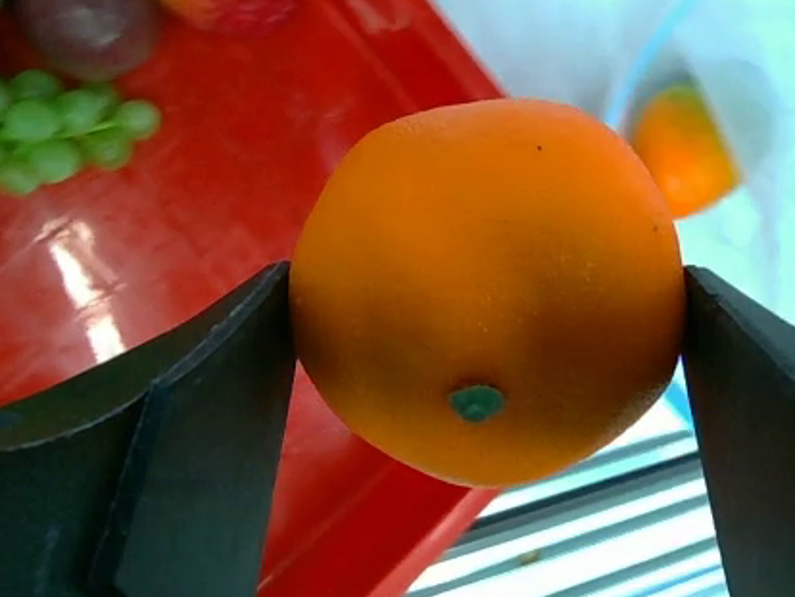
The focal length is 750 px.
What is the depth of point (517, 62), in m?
0.417
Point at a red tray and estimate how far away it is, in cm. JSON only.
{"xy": [14, 294], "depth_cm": 33.7}
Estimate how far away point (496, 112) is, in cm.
13.2
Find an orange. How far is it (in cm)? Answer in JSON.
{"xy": [488, 298], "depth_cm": 11.5}
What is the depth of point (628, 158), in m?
0.135
